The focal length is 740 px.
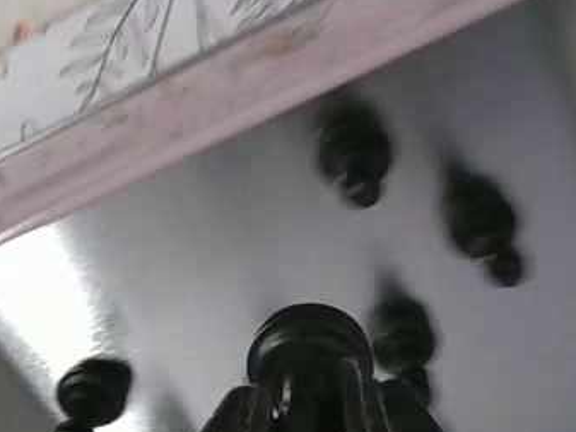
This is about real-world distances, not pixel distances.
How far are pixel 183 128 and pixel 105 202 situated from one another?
0.060 metres

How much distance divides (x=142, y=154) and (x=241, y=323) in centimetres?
7.8

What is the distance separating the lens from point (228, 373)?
171mm

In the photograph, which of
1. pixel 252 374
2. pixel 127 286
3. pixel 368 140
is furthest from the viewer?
pixel 127 286

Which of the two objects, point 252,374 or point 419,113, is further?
point 419,113

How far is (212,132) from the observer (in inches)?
3.60

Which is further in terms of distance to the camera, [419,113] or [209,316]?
[209,316]

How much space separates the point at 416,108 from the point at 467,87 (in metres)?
0.011

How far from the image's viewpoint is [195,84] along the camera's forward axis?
0.141 meters

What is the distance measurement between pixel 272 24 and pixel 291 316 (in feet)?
0.201

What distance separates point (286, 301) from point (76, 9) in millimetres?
75

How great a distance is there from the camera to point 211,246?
157mm

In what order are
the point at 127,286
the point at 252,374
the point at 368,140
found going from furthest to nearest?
1. the point at 127,286
2. the point at 368,140
3. the point at 252,374

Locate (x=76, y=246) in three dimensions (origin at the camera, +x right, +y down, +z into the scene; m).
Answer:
(-0.045, 0.006, 0.158)

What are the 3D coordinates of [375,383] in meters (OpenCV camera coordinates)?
(0.011, 0.020, 0.092)

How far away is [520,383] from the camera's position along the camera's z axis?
17.2 centimetres

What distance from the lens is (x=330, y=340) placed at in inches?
4.04

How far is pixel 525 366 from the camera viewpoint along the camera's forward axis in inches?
6.68

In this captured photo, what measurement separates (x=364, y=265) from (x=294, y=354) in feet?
0.201

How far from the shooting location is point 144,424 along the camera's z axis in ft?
0.583

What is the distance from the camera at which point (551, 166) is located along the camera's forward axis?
0.149m

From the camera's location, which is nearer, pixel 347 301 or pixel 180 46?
pixel 180 46

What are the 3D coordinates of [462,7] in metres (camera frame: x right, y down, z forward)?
(0.021, -0.025, 0.085)
